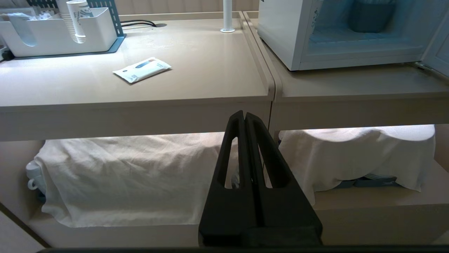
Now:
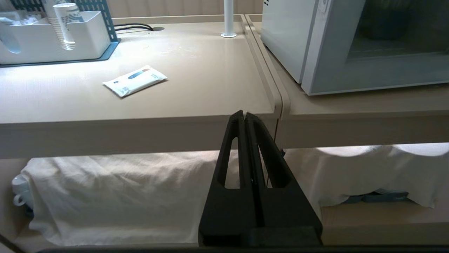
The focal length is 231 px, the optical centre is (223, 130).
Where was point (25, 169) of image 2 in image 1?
[38, 156]
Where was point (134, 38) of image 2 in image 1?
[138, 34]
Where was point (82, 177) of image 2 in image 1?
[91, 163]
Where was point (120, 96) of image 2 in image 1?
[130, 82]
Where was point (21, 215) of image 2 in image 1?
[34, 199]
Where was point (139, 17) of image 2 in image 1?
[143, 14]
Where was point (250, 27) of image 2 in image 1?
[248, 23]
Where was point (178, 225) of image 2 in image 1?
[180, 208]
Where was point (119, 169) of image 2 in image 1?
[125, 155]
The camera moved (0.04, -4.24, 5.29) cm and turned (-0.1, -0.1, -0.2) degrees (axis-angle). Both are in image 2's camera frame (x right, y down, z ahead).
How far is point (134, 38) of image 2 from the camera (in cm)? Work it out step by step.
In image 1: (138, 34)
Lens distortion: small
With the camera's turn undone = (138, 34) rotated by (0.1, 0.1, 0.2) degrees = (139, 33)
Parallax in x = 139 - 134 = 5 px, too small to triangulate
Estimated depth ~ 82.5 cm
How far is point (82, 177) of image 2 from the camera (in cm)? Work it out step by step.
In image 1: (91, 163)
Lens distortion: small
With the camera's turn undone = (91, 163) rotated by (0.1, 0.1, 0.2) degrees = (91, 162)
Parallax in y = 162 - 177 = -15 px
Pixels from centre = 162 - 130 = 32 px
Depth = (focal length * move down - pixels from centre * move ahead) / parallax = (231 * (-4.24) - 32 * 5.29) / (-15) = (-979.44 - 169.28) / (-15) = -1148.72 / (-15) = 76.6 cm
